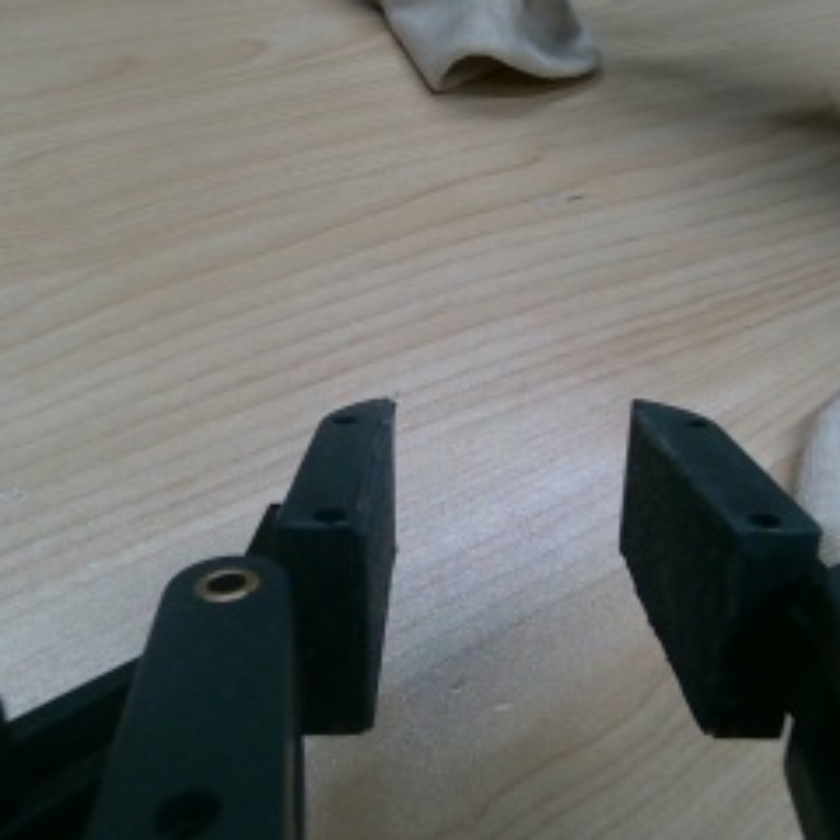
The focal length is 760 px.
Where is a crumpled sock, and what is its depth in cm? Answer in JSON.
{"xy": [491, 40], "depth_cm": 23.0}
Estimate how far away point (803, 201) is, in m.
0.230
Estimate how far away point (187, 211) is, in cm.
19.4
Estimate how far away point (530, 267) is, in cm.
19.5
